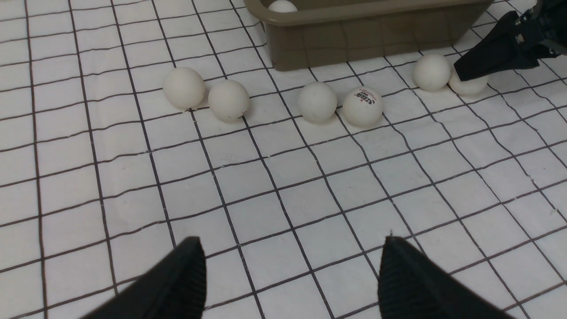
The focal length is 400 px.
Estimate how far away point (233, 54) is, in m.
0.470
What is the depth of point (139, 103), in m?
0.412
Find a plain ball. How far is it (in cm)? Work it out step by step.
Position in the image: (184, 83)
Endpoints: (169, 102), (198, 73)
Span in the image = √((198 − 169)² + (102 − 73)²) = 41 px
True span ≈ 4.1 cm
Depth = focal length × true span ÷ span in the image = 400 × 4.1 ÷ 41 = 40.0 cm
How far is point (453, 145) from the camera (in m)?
0.418
